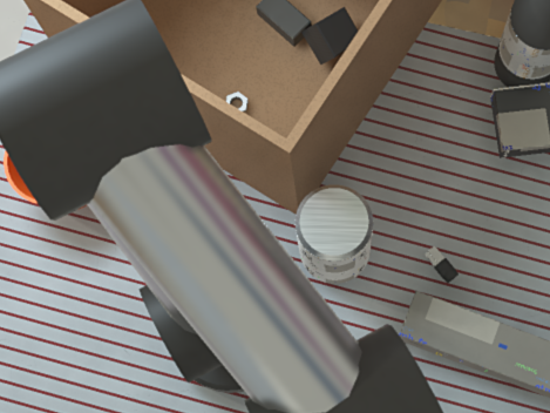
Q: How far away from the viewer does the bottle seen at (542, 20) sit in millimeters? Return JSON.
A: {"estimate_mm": 991}
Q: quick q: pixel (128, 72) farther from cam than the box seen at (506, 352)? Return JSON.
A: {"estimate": false}
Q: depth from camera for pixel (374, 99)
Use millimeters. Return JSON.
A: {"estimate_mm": 1136}
